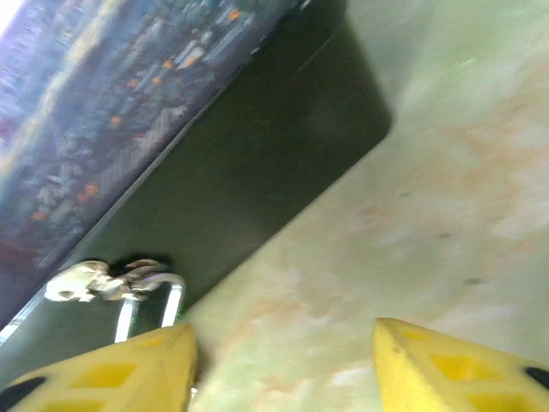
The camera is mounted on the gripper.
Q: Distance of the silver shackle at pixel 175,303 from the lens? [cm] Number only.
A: 14.5
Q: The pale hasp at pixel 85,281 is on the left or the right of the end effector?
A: left
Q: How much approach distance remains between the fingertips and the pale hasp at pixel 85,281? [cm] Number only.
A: 2.0
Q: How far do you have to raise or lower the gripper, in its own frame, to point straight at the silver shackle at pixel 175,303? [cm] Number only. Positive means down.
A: 2.7
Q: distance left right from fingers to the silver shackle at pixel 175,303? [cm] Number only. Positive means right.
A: -4.6
